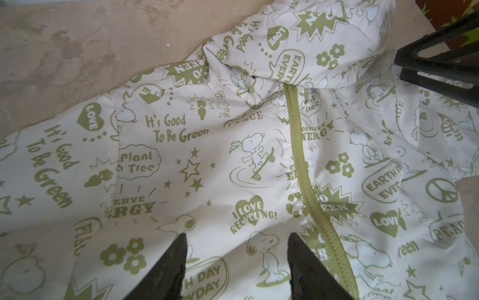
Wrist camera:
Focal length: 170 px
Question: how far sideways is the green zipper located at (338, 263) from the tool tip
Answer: Looks like 0.101 meters to the right.

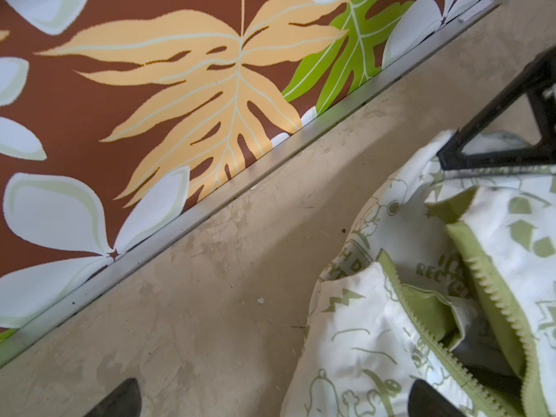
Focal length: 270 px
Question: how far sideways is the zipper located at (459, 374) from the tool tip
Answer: Looks like 0.093 meters to the right.

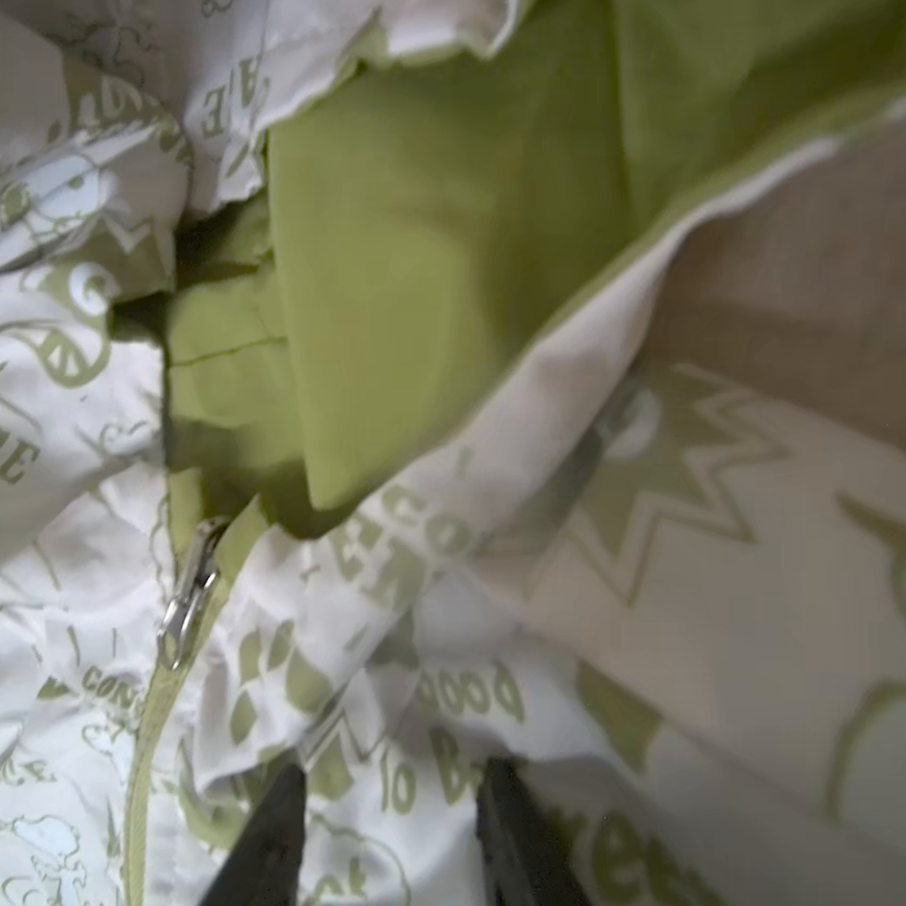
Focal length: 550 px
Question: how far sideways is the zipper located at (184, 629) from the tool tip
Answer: Looks like 0.046 meters to the left.

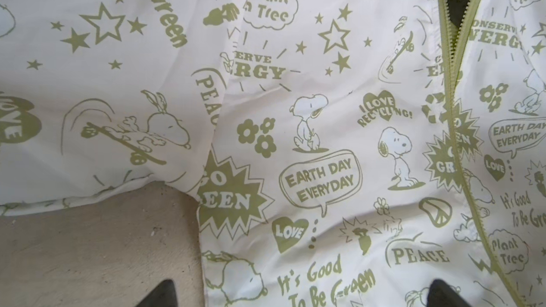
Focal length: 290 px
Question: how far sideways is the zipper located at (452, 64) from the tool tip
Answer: Looks like 0.149 meters to the right.

